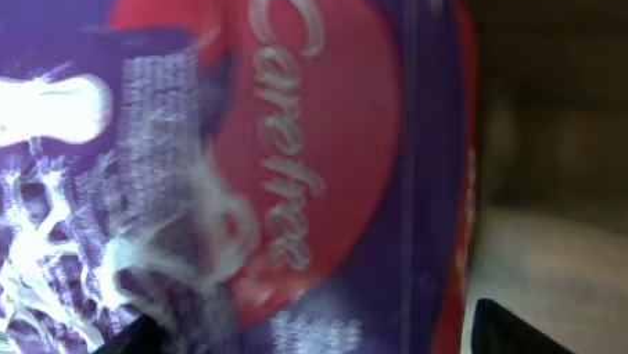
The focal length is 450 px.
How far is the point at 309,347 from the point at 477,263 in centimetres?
5.8

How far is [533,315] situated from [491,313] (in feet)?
0.155

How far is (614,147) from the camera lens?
0.102 metres

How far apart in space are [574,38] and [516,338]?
2.58 inches

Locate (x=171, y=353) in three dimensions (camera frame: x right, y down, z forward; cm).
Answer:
(-2.7, 3.4, 8.5)

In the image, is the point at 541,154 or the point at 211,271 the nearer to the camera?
the point at 211,271

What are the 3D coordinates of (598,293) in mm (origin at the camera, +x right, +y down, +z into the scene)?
(71, 29, 113)

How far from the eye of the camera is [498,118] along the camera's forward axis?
0.107 meters

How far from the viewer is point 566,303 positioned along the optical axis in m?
0.116

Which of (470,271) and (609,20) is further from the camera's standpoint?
(470,271)

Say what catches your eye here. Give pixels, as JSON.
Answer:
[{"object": "pack", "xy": [283, 142]}]

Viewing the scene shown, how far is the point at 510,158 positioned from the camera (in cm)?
10.9

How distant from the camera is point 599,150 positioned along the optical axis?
0.338 ft

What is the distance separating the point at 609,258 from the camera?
109 millimetres

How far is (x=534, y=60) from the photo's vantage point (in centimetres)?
10.2

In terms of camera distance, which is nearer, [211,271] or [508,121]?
[211,271]

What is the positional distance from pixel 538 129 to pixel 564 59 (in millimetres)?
16

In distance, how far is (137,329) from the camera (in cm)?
8.0
